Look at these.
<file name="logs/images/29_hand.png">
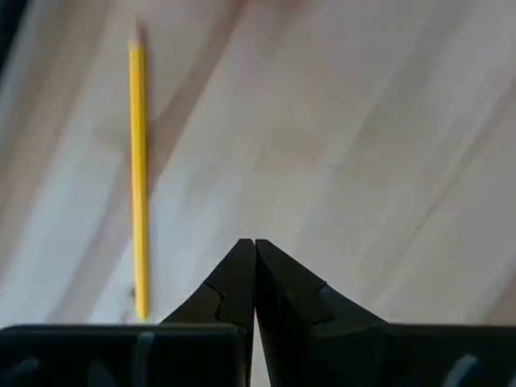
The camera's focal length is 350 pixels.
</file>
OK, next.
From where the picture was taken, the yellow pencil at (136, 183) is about 18.9 centimetres away.
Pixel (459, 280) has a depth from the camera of 23.4 centimetres.
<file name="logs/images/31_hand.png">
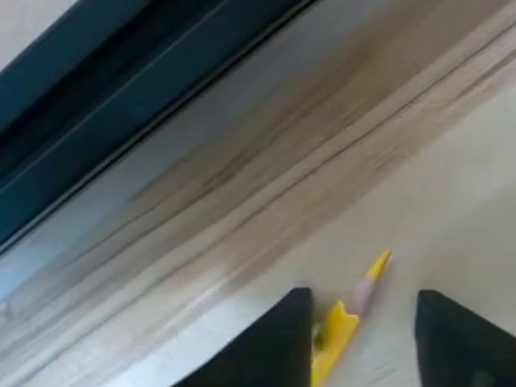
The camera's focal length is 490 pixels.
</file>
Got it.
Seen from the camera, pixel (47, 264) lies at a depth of 11.1 centimetres.
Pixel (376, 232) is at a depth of 9.8 centimetres.
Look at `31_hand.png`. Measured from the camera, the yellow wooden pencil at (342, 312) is 10.3 centimetres away.
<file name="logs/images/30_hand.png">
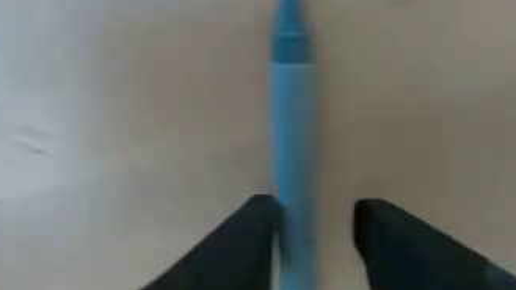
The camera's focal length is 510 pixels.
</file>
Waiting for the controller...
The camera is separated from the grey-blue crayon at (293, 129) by 9.2 centimetres.
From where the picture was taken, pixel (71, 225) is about 11.3 centimetres away.
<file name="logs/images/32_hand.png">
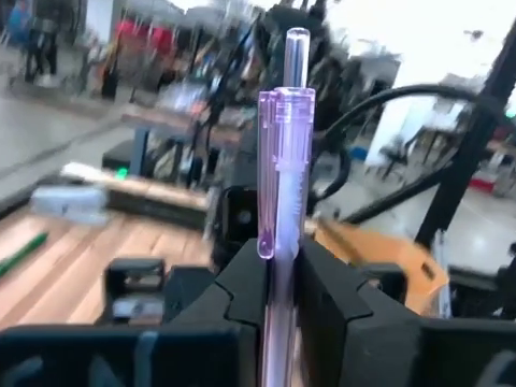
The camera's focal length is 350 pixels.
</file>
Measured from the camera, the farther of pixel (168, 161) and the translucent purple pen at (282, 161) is pixel (168, 161).
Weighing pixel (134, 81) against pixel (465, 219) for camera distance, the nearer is pixel (465, 219).
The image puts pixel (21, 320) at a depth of 36.3 centimetres.
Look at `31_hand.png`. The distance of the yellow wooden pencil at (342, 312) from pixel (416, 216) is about 2.6 centimetres.
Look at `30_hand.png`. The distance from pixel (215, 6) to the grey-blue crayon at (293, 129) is 2.6 centimetres.
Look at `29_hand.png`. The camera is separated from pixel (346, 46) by 18.8 centimetres.
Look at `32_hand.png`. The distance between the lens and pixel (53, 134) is 362.6 centimetres.
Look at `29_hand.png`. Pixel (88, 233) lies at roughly 19.4 centimetres from the camera.
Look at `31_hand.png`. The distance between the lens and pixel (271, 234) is 10.1 centimetres.
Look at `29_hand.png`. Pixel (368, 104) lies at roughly 19.7 centimetres from the camera.
